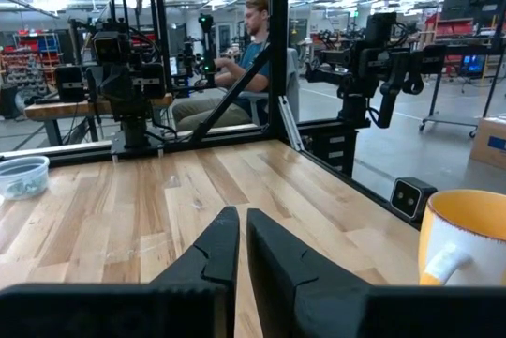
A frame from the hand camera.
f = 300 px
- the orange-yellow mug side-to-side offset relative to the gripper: 0.175 meters right.
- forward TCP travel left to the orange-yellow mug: 0.094 meters.
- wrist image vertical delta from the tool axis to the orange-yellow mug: 0.081 meters down.
